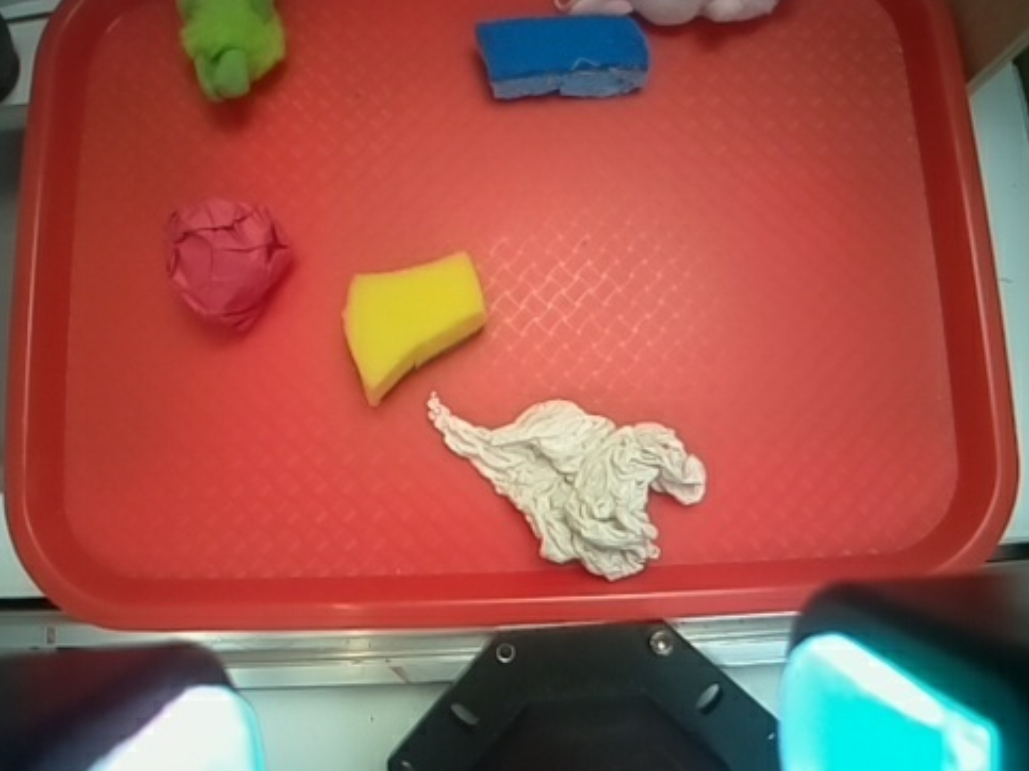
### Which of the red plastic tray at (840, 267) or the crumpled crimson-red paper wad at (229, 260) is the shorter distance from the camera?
crumpled crimson-red paper wad

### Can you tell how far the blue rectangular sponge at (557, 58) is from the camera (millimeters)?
290

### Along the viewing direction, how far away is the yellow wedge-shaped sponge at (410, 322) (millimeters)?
263

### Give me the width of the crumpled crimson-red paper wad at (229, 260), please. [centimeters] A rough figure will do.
5

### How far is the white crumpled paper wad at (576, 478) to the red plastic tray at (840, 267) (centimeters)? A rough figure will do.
15

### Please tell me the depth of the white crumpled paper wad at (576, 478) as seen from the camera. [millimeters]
266

